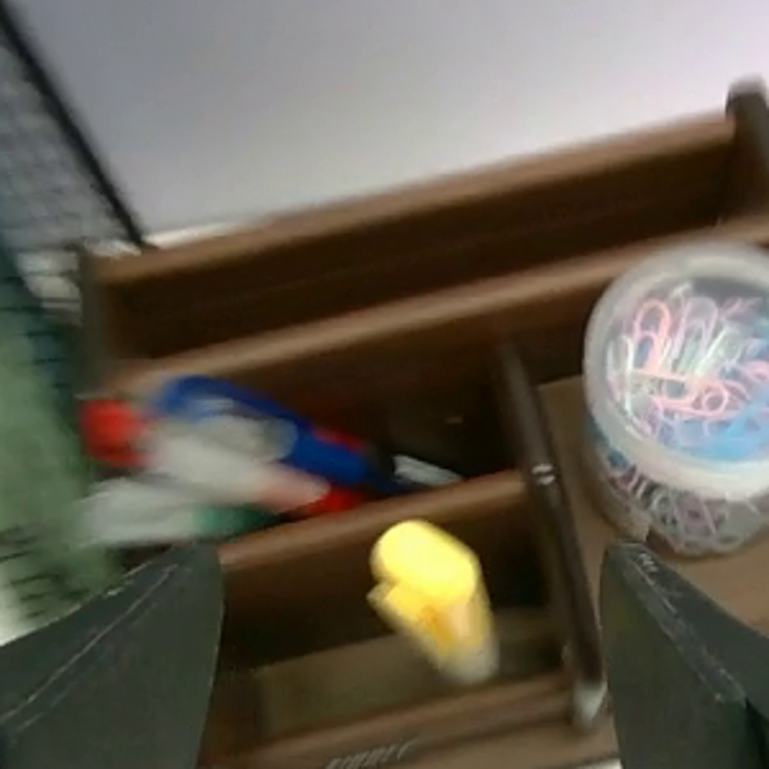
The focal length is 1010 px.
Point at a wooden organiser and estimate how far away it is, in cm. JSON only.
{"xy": [372, 311], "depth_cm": 25.0}
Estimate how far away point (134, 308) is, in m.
0.26
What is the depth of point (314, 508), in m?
0.26
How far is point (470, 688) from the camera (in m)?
0.28
